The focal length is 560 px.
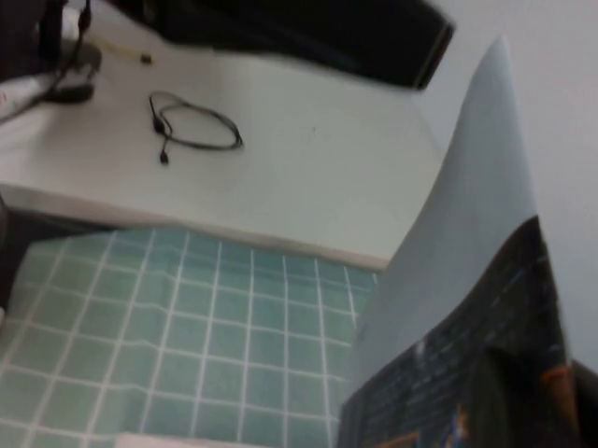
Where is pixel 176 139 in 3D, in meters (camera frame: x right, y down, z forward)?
(-0.122, -0.097, 0.600)

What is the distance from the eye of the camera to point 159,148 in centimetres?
58.2

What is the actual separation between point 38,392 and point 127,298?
0.339 ft

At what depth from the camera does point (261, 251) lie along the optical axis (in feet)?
1.811

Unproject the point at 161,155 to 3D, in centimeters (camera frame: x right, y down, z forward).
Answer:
(-13.2, -7.6, 57.2)

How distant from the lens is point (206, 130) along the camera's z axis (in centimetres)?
63.7

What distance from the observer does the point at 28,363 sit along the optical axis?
38.9cm

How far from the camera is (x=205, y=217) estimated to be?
523 millimetres

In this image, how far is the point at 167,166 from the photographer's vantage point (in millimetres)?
563

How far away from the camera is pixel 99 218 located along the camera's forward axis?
0.497 meters

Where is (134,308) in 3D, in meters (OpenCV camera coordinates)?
(-0.125, 0.062, 0.452)

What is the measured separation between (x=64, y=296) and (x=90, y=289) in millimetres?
20

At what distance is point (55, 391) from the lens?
380 millimetres

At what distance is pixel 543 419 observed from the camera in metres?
0.086

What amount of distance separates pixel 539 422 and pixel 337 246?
47.2 cm
